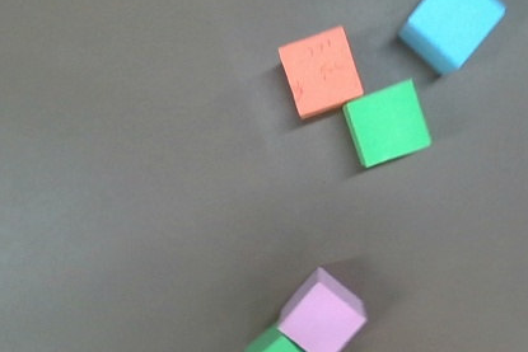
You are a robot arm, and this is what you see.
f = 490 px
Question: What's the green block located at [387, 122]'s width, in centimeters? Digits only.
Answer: 6.3

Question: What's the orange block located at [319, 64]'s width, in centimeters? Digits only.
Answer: 5.8

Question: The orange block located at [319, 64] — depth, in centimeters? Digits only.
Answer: 42.0

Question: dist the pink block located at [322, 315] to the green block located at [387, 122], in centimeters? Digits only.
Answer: 18.7

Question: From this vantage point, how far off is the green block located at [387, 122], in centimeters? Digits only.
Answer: 43.0

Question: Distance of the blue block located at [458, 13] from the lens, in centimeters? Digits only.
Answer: 41.2

